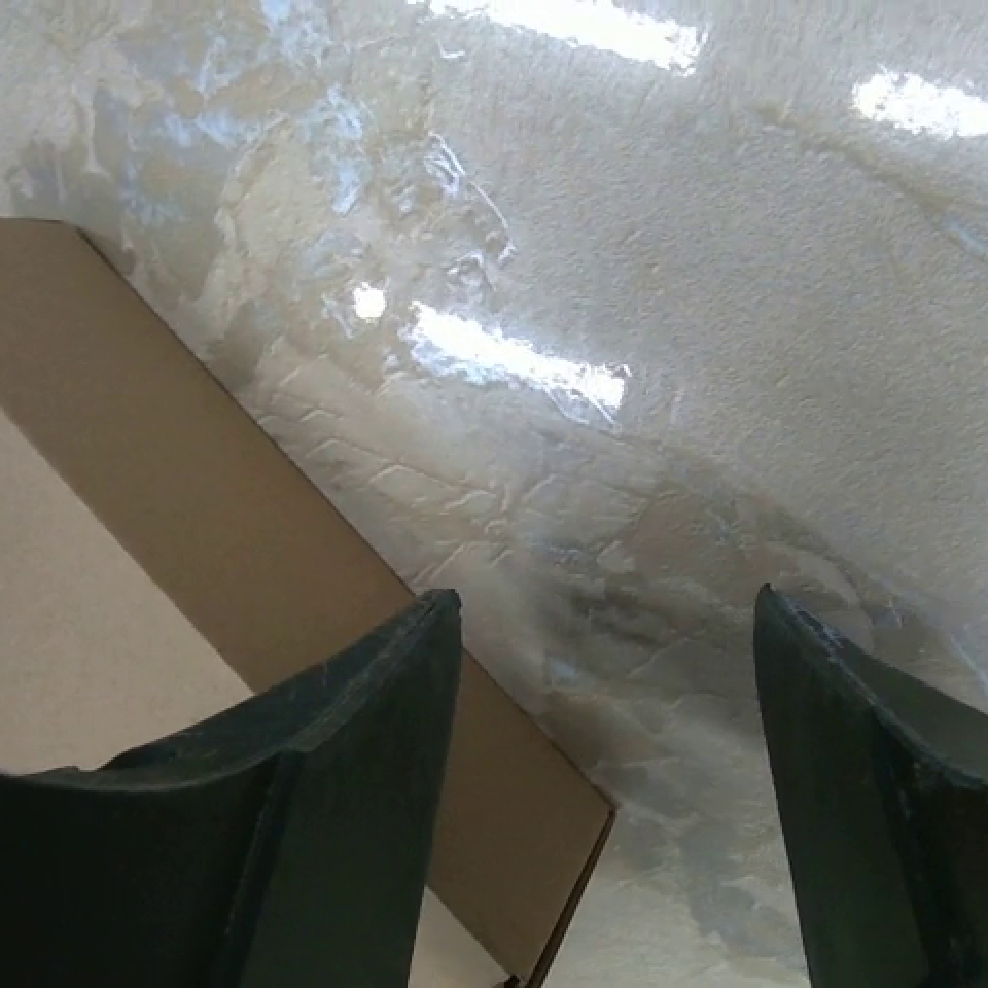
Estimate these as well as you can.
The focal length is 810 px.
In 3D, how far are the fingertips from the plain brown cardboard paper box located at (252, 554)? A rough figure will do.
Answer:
3in.
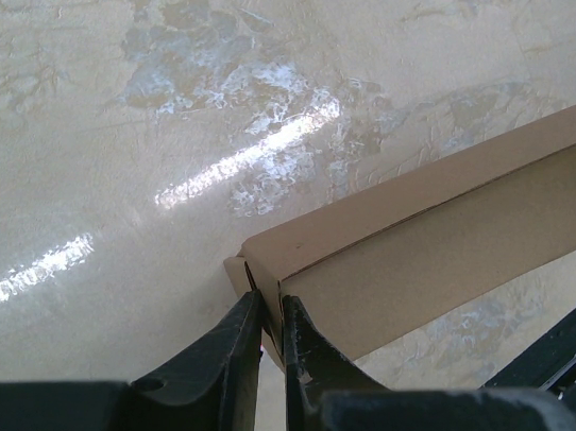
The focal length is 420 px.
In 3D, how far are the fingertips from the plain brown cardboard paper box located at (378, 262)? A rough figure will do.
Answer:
2in.
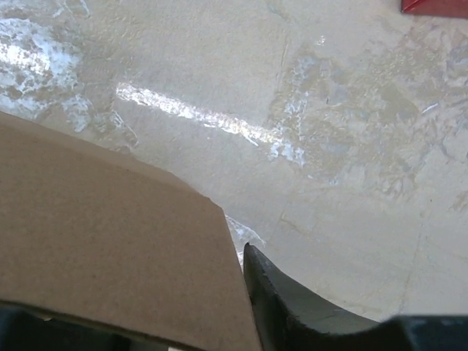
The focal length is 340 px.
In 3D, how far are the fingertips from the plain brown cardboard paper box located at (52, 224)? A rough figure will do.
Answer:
3in.
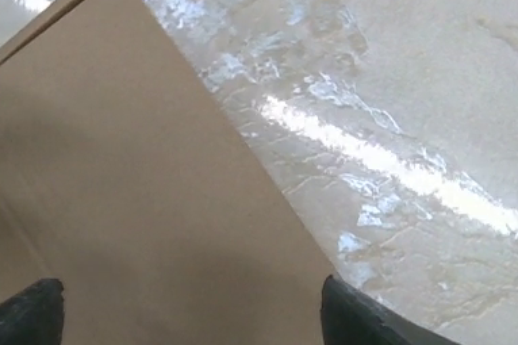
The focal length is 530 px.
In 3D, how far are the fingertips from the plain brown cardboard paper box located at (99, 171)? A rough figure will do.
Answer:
3in.
